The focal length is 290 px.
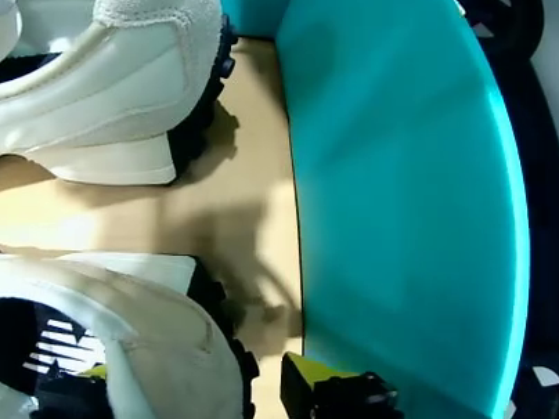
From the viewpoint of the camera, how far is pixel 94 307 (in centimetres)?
6.0

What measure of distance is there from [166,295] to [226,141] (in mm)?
110

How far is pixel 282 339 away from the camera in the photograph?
16.3 cm

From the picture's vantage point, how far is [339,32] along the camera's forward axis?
0.115m

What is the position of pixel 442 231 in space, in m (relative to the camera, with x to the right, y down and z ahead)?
(0.047, 0.005, 0.075)

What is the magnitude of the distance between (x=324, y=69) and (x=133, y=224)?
5.12 inches

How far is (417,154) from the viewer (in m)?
0.084

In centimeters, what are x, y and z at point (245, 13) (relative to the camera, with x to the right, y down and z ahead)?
(-1.6, -13.2, 16.3)

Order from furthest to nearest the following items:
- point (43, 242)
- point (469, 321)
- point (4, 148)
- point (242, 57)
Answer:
point (242, 57)
point (43, 242)
point (4, 148)
point (469, 321)

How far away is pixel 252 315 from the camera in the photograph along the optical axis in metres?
0.159

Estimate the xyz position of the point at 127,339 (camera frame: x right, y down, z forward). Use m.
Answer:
(-0.035, 0.030, 0.056)

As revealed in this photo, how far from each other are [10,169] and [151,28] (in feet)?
0.481

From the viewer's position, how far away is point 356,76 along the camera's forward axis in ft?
0.361

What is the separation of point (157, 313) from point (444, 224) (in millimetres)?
85

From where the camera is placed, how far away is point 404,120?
0.286 feet

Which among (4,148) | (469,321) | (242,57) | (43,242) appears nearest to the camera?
(469,321)

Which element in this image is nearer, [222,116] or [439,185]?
[439,185]

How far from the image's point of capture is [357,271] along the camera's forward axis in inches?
4.62

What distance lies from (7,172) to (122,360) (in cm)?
16.6

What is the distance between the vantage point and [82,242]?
0.445 feet

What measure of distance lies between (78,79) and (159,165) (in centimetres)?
7.0

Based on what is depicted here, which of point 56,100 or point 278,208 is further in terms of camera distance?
point 278,208

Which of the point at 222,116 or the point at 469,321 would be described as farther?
the point at 222,116
